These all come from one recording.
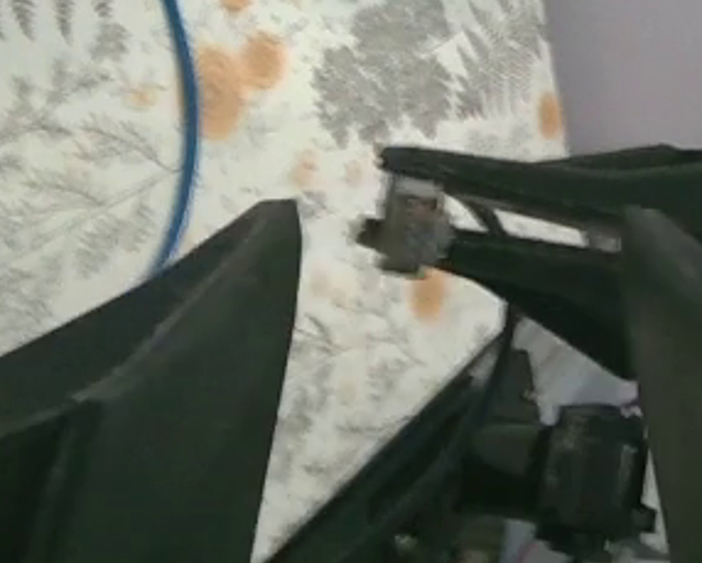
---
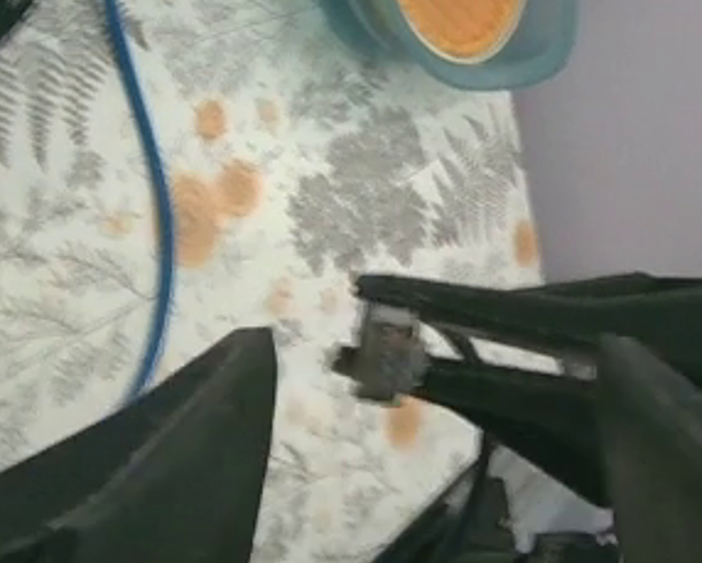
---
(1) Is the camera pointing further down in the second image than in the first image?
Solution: No
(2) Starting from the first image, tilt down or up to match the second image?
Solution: Up
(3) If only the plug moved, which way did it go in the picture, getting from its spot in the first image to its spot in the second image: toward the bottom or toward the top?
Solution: Toward the bottom
